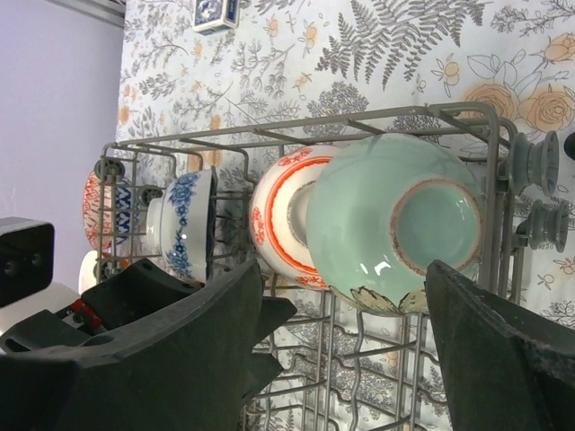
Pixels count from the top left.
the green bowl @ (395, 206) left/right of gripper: right
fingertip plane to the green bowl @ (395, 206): 4.8 cm
